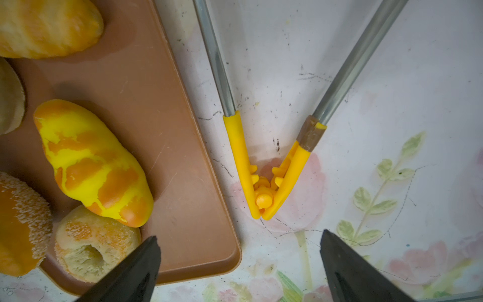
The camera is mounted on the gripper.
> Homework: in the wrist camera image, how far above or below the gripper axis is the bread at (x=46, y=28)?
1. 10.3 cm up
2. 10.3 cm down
1
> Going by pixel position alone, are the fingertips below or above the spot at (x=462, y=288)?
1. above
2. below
1
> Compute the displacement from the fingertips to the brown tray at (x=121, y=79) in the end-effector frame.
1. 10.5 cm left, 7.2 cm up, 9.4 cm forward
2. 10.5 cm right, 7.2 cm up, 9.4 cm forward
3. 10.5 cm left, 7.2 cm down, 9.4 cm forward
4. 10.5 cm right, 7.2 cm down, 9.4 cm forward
1
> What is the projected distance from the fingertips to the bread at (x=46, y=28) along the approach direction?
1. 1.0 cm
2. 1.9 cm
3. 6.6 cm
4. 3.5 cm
3
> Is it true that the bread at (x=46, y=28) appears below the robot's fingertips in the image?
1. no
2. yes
1
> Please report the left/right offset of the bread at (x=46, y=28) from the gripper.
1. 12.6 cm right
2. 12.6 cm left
2
